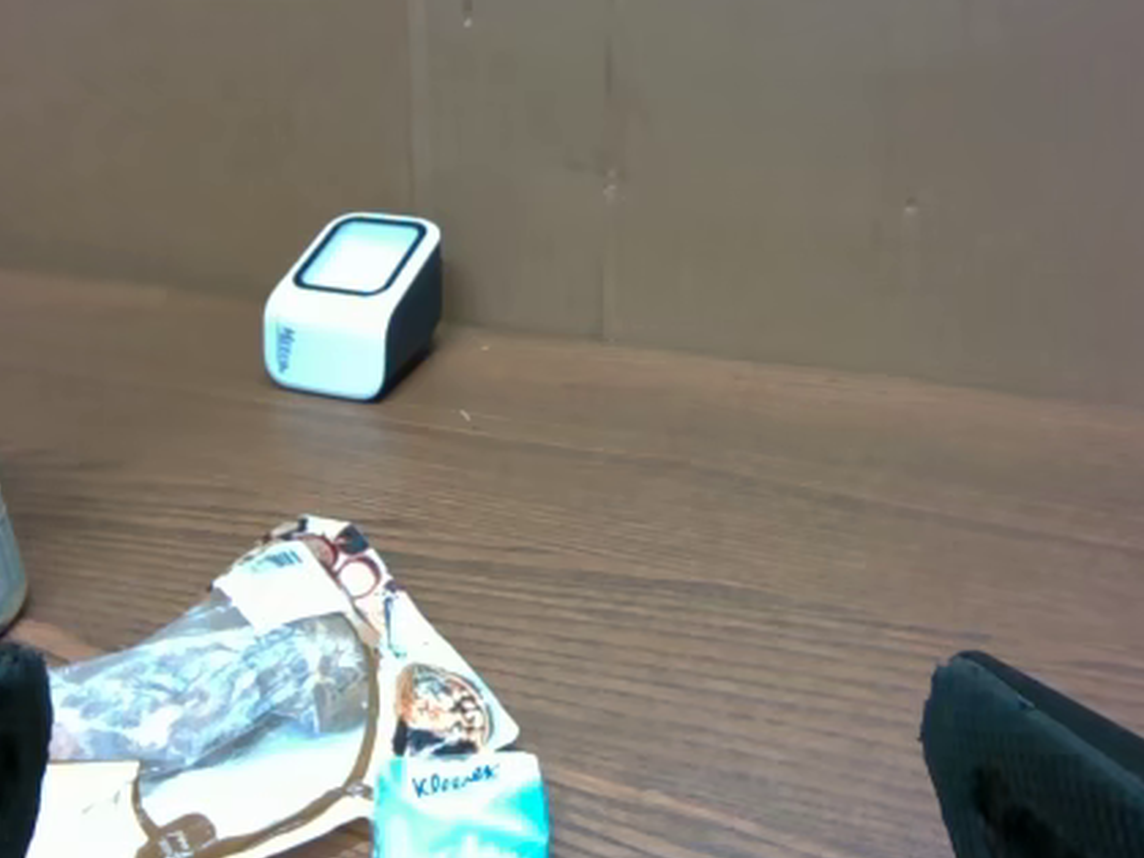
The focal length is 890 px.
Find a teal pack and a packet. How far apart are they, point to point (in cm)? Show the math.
Teal pack: at (457, 804), depth ≈ 26.6 cm
Packet: at (233, 728), depth ≈ 30.4 cm
Offset in the image plane ≈ 8.0 cm
Depth offset = 30.4 − 26.6 = 3.8 cm
Total distance = √(offset in the image plane² + depth offset²) = √(8.0² + 3.8²) = 8.9 cm
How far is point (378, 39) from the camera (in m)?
0.625
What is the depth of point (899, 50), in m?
0.518
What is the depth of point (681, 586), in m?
0.403
